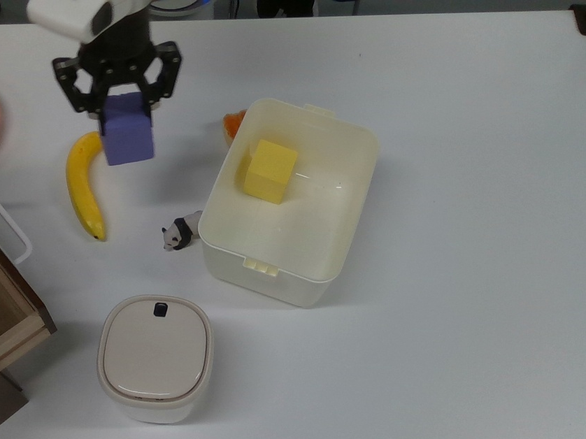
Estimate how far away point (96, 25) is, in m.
0.555
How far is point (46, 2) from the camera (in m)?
0.544
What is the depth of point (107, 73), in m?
0.660
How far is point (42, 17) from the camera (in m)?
0.552
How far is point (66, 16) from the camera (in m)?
0.539
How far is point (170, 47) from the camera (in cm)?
68.2
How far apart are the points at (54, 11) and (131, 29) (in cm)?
8.9
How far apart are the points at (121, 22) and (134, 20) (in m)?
0.014
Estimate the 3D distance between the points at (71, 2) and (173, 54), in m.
0.158
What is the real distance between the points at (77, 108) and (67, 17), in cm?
16.3
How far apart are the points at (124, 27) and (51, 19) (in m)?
0.080
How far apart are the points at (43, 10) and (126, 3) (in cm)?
7.6
